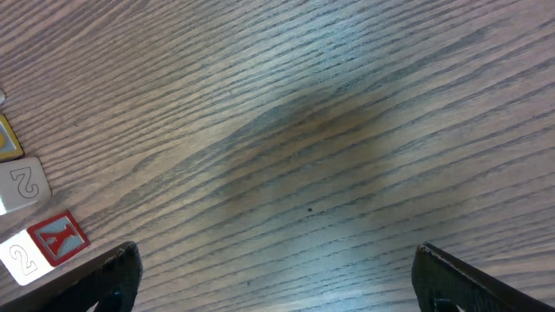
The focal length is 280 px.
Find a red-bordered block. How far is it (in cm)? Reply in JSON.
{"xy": [56, 234], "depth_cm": 18.1}
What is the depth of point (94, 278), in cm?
7.2
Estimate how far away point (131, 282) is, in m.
0.09
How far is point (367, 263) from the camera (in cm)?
16.7
